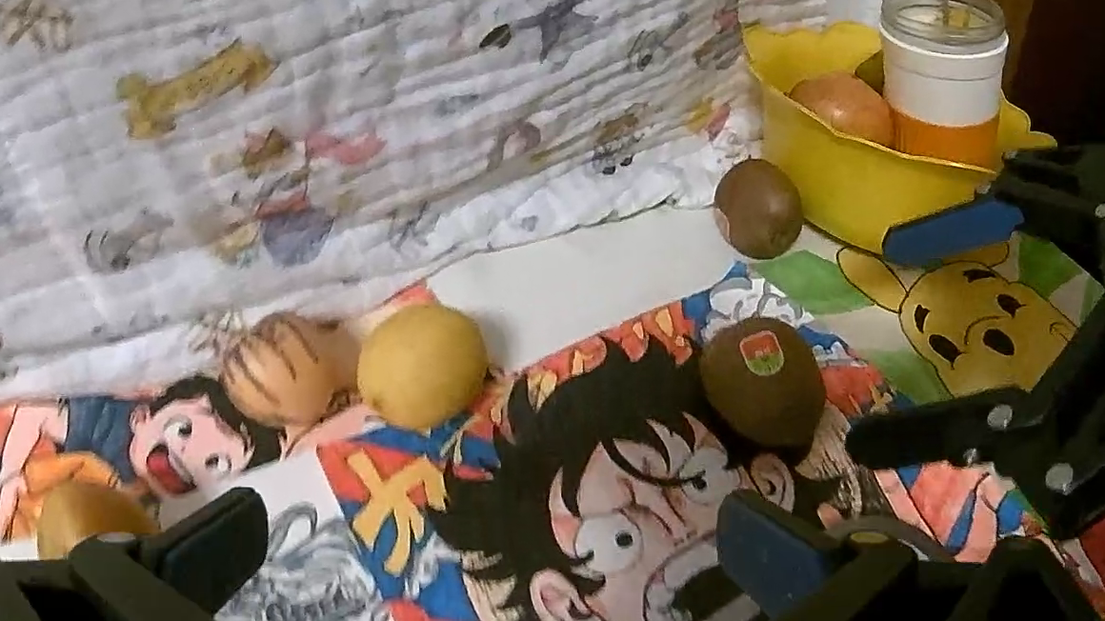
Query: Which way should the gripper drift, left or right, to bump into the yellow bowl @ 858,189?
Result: Right.
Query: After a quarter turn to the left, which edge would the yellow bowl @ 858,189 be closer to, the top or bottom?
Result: Top.
